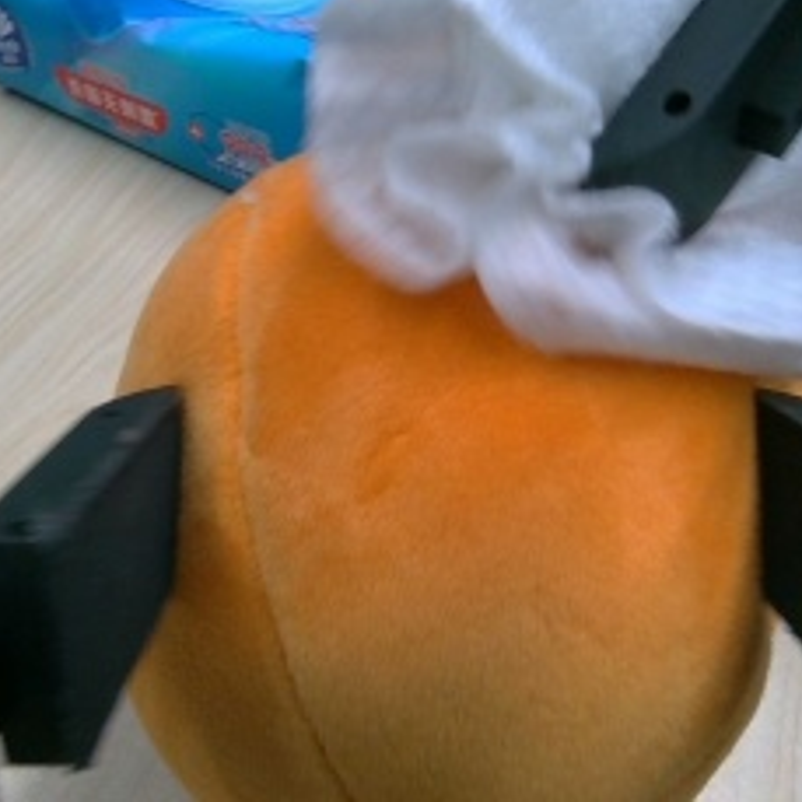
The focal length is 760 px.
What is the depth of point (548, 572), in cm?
7.4
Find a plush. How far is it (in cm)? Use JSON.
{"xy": [467, 618], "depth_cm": 7.3}
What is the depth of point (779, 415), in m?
0.09
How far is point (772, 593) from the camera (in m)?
0.09
